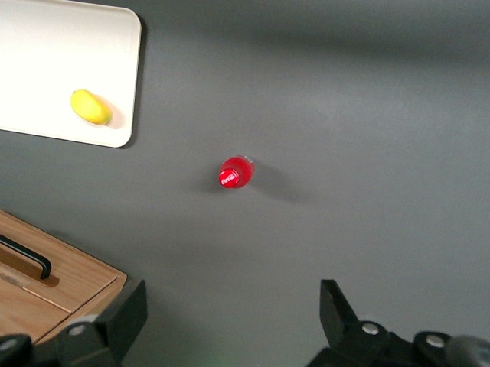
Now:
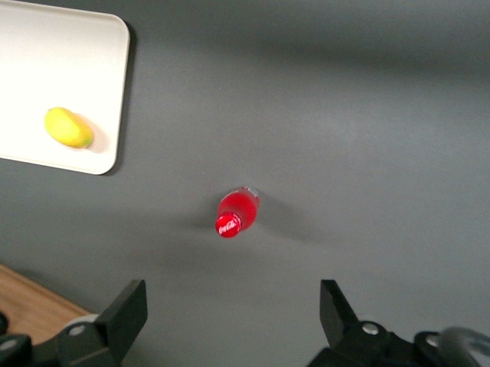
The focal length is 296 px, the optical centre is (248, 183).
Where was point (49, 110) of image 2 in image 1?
[74, 92]
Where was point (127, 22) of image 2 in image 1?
[138, 14]
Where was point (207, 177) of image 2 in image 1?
[209, 148]
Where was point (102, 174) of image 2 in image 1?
[120, 147]
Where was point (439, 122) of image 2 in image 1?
[405, 99]
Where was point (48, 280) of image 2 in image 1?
[75, 239]
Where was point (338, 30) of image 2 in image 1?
[320, 20]
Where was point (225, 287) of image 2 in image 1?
[226, 241]
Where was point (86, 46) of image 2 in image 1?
[103, 36]
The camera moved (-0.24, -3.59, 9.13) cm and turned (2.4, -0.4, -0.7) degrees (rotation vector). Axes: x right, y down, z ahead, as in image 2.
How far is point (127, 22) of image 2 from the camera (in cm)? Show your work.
In image 1: (138, 14)
Lens distortion: small
Without the rotation = (138, 14) rotated by (-2.4, 0.4, 0.7) degrees = (145, 29)
Disparity in x = 145 - 127 = 18 px
Pixels from centre = 145 - 248 = -103 px
Depth = (focal length × move right - pixels from centre × move ahead) / disparity = (296 × (-0.24) - (-103) × 9.13) / 18 = (-71.04 - (-940.39)) / 18 = 869.35 / 18 = 48.3 cm
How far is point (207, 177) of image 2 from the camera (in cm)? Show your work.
In image 1: (209, 148)
Lens distortion: small
Without the rotation = (209, 148) rotated by (-2.4, 0.4, 0.7) degrees = (212, 160)
Disparity in y = 160 - 177 = -17 px
Pixels from centre = 160 - 183 = -23 px
Depth = (focal length × move down - pixels from centre × move ahead) / disparity = (296 × (-3.59) - (-23) × 9.13) / (-17) = (-1062.64 - (-209.99)) / (-17) = -852.65 / (-17) = 50.2 cm
